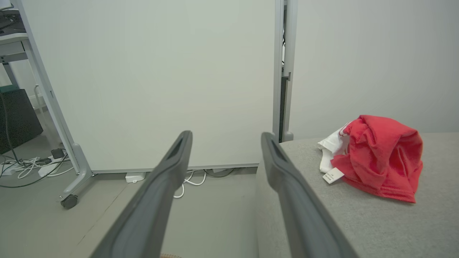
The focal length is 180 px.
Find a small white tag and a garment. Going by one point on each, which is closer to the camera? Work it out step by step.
Small white tag: at (335, 174), depth ≈ 31.2 cm
Garment: at (380, 166), depth ≈ 24.2 cm
Compare the depths: 24.2 < 31.2
Closer: garment
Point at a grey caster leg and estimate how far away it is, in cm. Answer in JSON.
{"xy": [67, 199], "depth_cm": 77.0}
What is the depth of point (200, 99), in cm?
74.3
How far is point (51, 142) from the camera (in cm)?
157.2
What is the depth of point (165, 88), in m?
0.730
